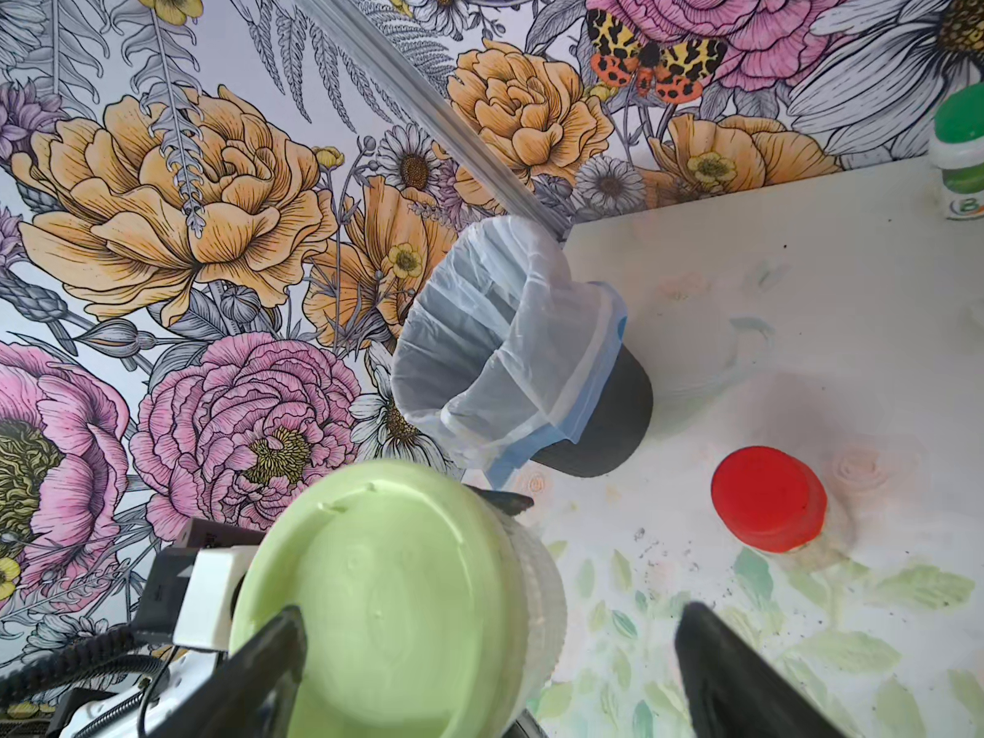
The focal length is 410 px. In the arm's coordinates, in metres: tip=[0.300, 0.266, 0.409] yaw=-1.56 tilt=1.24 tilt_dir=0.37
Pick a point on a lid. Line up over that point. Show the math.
Lid: pixel (398, 588)
Spot straight below the gripper: (493, 621)
Gap right in the image ≈ -0.027 m
Gap up in the image ≈ 0.009 m
Image right, in the arm's axes = (cos(yaw), sin(yaw)) = (cos(-1.56), sin(-1.56)) = (0.011, -1.000)
Image up, in the arm's axes = (-sin(yaw), cos(yaw)) = (1.000, 0.011)
Move = gap right * image right + gap up * image up = -0.027 * (0.011, -1.000) + 0.009 * (1.000, 0.011) = (0.009, 0.027) m
Goal = tip + move = (0.300, 0.266) + (0.009, 0.027) = (0.309, 0.293) m
Length of the move = sqrt(0.009^2 + 0.027^2) = 0.028 m
Lined up before the move (within 0.02 m)? 0.028 >= 0.02, so no
